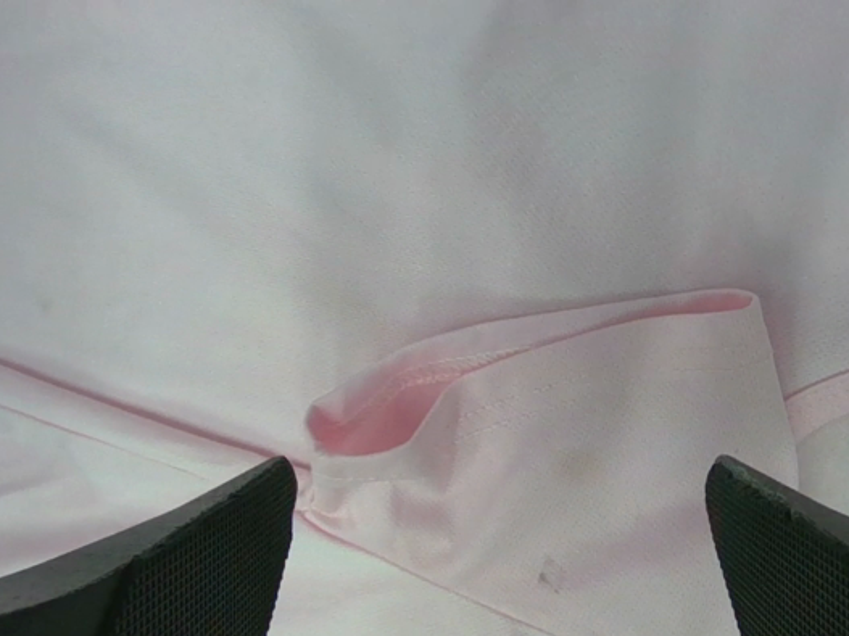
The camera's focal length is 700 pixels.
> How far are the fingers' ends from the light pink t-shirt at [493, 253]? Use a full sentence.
The gap between the jaw tips and the light pink t-shirt at [493, 253] is about 3.5 inches.
